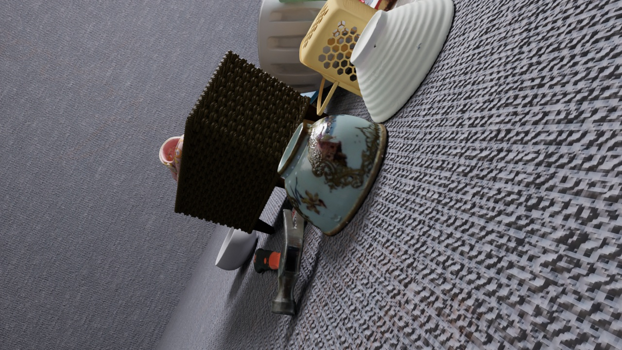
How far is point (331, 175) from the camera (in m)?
0.521
